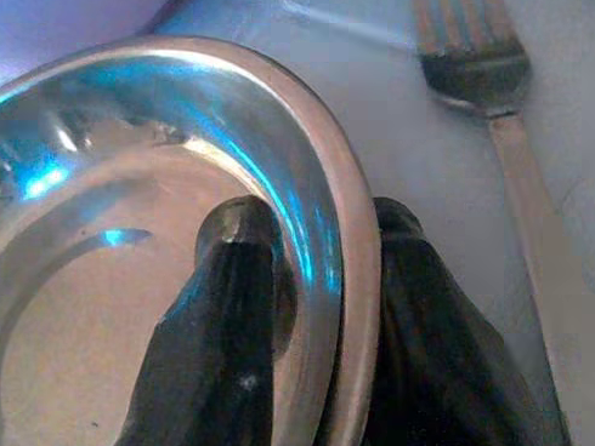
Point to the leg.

Not in the image

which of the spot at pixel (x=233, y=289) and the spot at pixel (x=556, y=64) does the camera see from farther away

The spot at pixel (x=556, y=64)

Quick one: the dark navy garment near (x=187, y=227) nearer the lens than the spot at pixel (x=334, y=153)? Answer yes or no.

Not in frame

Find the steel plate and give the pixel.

(x=64, y=308)

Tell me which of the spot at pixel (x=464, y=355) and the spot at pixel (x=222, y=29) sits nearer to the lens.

The spot at pixel (x=464, y=355)

